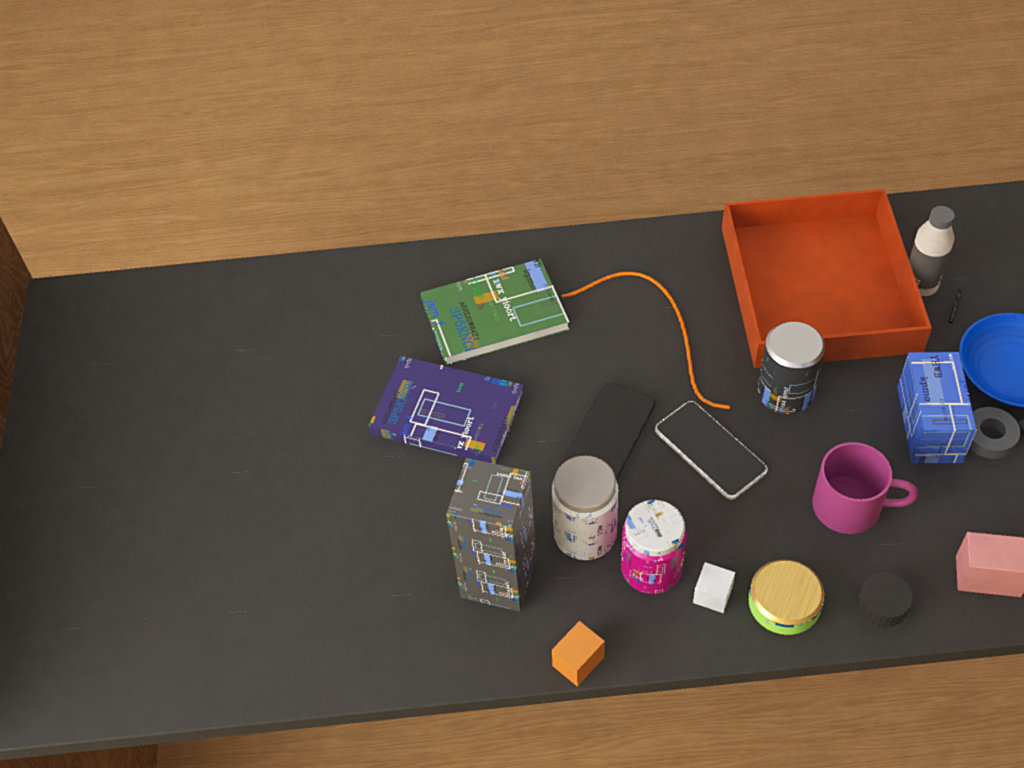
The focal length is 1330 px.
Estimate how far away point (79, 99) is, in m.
3.378
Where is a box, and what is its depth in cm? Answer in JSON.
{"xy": [492, 533], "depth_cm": 144.9}
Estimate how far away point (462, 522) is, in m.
1.448
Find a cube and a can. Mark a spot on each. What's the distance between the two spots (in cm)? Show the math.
Cube: pixel (714, 587), depth ≈ 155.8 cm
Can: pixel (790, 367), depth ≈ 165.3 cm
Offset across the image ≈ 28.2 cm
Depth offset = 165.3 - 155.8 = 9.5 cm
Total distance = √(offset across the image² + depth offset²) = √(28.2² + 9.5²) = 29.8 cm
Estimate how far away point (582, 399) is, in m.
1.768
